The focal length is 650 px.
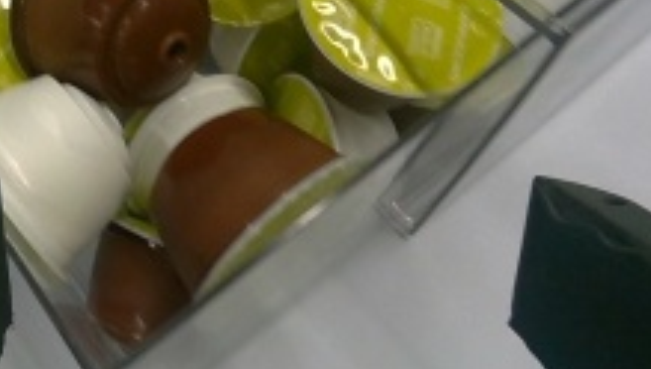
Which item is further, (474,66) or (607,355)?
(474,66)

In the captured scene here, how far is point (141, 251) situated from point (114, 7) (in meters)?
0.062

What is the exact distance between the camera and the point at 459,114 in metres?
0.144

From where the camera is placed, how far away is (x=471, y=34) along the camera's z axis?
169 millimetres

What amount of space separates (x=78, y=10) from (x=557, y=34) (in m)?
0.103

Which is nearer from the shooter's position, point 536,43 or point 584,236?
point 584,236

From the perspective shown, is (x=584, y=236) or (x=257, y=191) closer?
(x=584, y=236)

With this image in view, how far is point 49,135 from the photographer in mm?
137

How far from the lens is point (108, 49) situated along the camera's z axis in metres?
0.145

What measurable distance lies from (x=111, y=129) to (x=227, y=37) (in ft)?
0.184

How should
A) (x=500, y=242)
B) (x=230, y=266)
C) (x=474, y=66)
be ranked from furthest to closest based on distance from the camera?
(x=500, y=242), (x=474, y=66), (x=230, y=266)

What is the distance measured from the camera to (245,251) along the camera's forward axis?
122 mm

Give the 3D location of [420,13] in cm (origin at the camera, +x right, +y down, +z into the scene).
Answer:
(2.3, -4.3, 16.7)

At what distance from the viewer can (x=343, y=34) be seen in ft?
0.530

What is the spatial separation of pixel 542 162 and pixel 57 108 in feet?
0.591

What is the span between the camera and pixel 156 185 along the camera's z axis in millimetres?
141

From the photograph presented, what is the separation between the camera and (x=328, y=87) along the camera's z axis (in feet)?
0.589

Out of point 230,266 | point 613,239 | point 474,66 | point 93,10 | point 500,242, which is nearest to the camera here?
point 613,239

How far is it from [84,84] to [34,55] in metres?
0.016

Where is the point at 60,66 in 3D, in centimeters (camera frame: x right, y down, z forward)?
(-6.5, -2.9, 15.0)

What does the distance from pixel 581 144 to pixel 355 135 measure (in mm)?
116

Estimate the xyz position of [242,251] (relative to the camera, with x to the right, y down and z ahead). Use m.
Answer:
(-0.016, 0.013, 0.122)

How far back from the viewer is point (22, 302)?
0.199 metres
